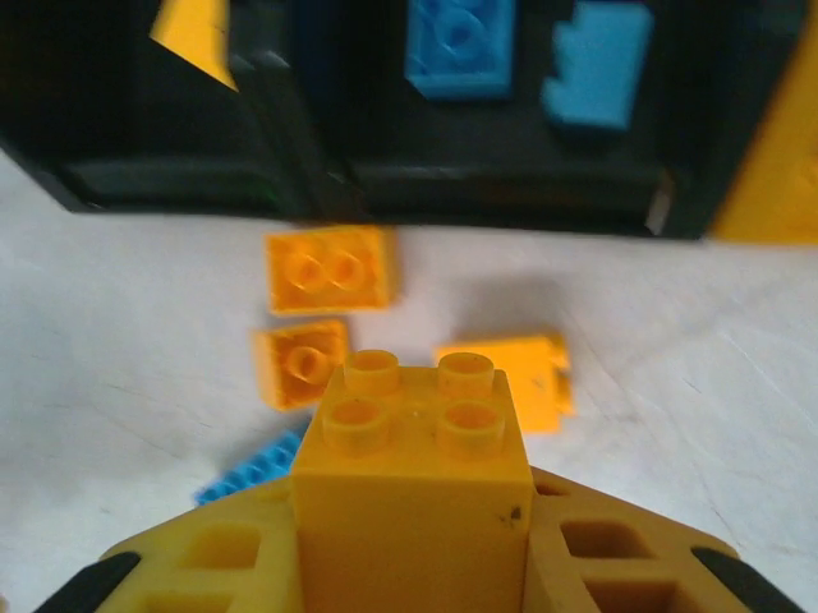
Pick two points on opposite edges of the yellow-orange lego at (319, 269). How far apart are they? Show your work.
Real size ≈ 5.0 cm
Opposite edges: (268, 273), (397, 265)
Size in pixels = √((397 − 268)² + (273 − 265)²) = 129 px
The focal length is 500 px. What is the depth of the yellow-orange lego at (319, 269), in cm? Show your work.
Distance = focal length × real size / size in pixels = 500 × 5.0 / 129 = 19.4 cm
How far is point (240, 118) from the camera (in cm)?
21.3
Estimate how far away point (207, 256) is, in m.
0.230
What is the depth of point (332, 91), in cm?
15.4
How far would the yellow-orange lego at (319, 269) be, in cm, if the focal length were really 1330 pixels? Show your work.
Distance = focal length × real size / size in pixels = 1330 × 5.0 / 129 = 51.6 cm
